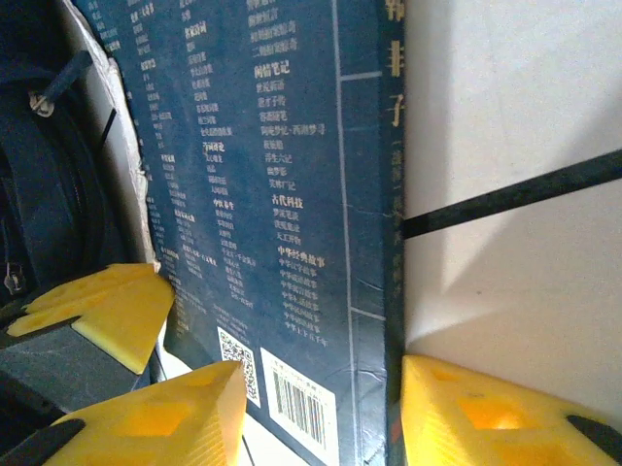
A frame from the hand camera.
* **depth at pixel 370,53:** 7 centimeters
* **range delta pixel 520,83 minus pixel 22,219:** -15 centimeters
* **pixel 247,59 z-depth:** 9 centimeters
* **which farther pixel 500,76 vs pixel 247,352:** pixel 247,352
